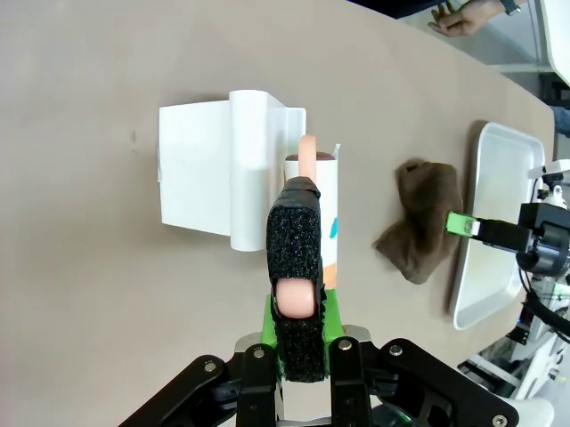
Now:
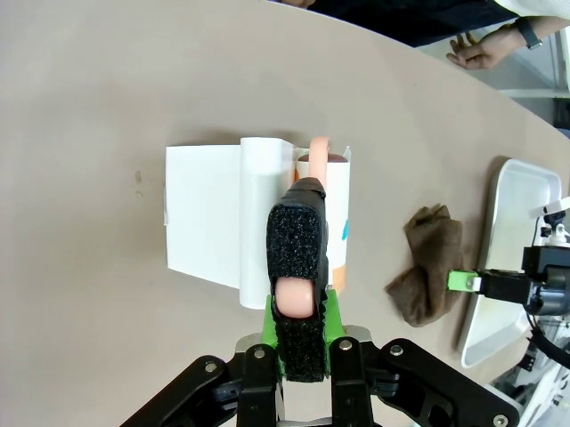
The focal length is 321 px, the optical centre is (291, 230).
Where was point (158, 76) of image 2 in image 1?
[150, 45]
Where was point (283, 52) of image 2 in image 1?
[266, 20]
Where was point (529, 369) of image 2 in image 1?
[524, 343]
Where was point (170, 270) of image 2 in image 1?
[164, 225]
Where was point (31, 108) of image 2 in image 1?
[31, 79]
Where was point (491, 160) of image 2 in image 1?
[471, 123]
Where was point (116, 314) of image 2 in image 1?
[113, 273]
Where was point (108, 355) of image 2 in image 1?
[105, 317]
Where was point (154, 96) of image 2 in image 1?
[147, 63]
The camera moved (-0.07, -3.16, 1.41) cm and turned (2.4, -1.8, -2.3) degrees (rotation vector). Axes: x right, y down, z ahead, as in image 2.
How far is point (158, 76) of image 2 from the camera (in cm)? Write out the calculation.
In image 1: (150, 45)
Lens distortion: too large to triangulate
Estimated depth ≈ 22.8 cm
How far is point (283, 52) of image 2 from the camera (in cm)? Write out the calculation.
In image 1: (266, 20)
Lens distortion: too large to triangulate
Estimated depth ≈ 26.5 cm
